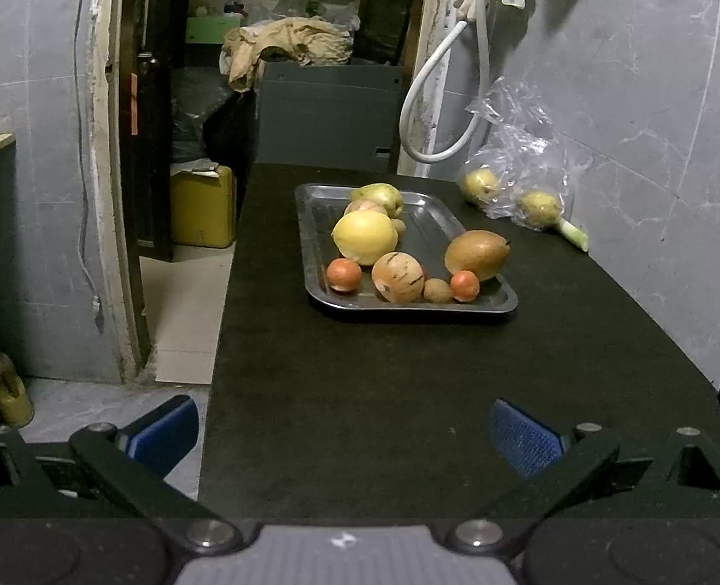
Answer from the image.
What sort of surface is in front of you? It is a dark tabletop beside a grey tiled wall.
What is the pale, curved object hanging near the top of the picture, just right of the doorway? A white hose
Work out which of the surface at (213, 543) and the surface at (281, 133) is closer to the camera. Reply in plain English. The closer one is the surface at (213, 543).
Need to know the nearer one: the black table seen at (402, 417) or the surface at (102, 380). Reply in plain English. The black table seen at (402, 417) is nearer the lens.
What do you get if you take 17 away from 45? Taking 17 away from 45 leaves 28.
Find the distance between the surface at (618, 419) and the camera. Round it. Reply in plain English. Close to 13 in.
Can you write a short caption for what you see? A gripper faces a metal tray of assorted fruit and vegetables on a dark table.
